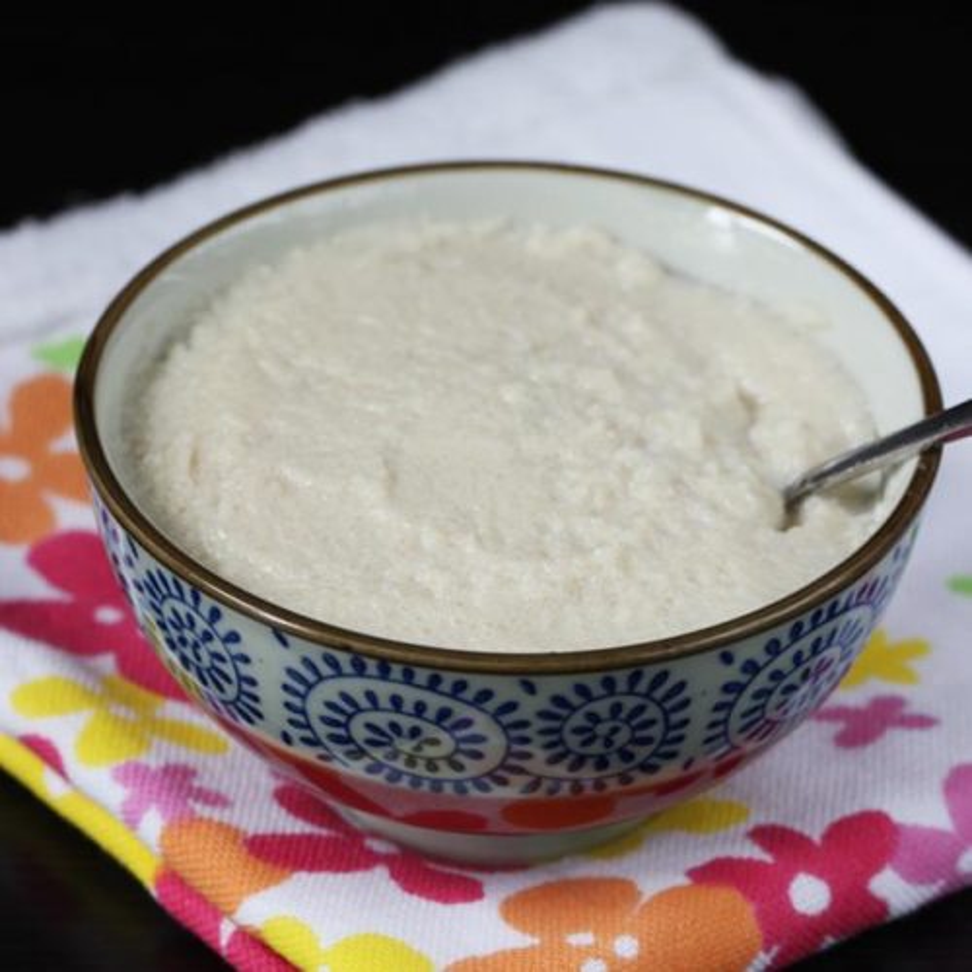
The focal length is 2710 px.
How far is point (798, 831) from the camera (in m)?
0.42
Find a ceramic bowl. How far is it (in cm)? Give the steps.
Position in the image: (485, 706)
Edges: (123, 584), (916, 520)
Apparent span = √((916 - 123)² + (584 - 520)²) = 796 px
Real span ≈ 11.4 cm
Depth = focal length · real span / apparent span = 2710 · 11.4 / 796 = 38.8 cm
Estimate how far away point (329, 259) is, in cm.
47.0
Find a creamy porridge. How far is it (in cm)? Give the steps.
Position in the image: (496, 440)
Edges: (129, 416), (869, 434)
Apparent span = √((869 - 129)² + (434 - 416)²) = 740 px
Real span ≈ 11.5 cm
Depth = focal length · real span / apparent span = 2710 · 11.5 / 740 = 42.1 cm
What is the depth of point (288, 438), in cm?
41.8
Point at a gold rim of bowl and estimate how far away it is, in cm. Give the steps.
Position in the image: (494, 658)
Edges: (80, 436), (926, 494)
Apparent span = √((926 - 80)² + (494 - 436)²) = 848 px
Real span ≈ 11.8 cm
Depth = focal length · real span / apparent span = 2710 · 11.8 / 848 = 37.7 cm
